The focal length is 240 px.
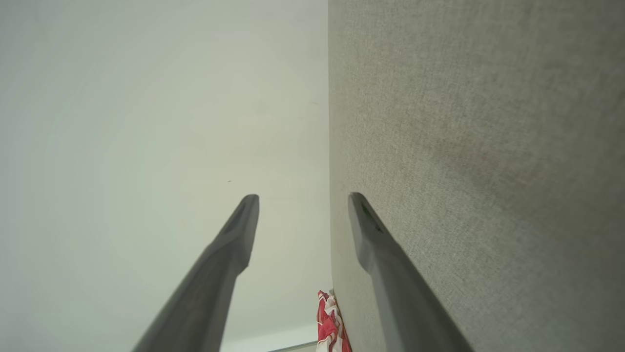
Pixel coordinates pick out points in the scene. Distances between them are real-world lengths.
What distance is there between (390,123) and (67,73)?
0.67 metres

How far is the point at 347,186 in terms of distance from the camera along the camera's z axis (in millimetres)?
337

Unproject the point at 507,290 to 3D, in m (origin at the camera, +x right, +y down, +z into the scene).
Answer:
(0.091, 0.045, 0.110)

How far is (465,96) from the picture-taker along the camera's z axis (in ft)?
0.37

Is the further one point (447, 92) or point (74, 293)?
point (74, 293)

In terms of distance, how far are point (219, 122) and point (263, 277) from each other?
23.97 inches

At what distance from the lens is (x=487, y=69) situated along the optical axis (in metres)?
0.10

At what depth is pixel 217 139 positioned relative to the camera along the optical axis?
61.7 cm

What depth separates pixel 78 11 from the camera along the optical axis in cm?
41.8

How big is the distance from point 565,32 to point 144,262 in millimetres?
1000

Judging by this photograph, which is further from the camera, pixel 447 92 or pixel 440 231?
pixel 440 231

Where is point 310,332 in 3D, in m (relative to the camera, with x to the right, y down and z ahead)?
(-0.020, 0.690, 1.206)

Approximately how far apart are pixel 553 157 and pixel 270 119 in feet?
1.95

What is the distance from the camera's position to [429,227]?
0.16 metres

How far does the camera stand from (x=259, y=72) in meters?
0.55

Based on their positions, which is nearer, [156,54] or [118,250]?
[156,54]

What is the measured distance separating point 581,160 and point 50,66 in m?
0.78

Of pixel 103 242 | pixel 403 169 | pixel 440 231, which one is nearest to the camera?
pixel 440 231

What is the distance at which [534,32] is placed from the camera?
80mm

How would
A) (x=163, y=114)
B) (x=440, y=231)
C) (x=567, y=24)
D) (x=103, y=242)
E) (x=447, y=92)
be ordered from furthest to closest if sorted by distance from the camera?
(x=103, y=242), (x=163, y=114), (x=440, y=231), (x=447, y=92), (x=567, y=24)

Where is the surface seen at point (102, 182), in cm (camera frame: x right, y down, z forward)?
(-55.5, -3.5, 61.3)

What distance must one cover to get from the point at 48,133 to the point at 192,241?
44.2 cm

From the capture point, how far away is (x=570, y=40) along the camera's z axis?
0.231ft
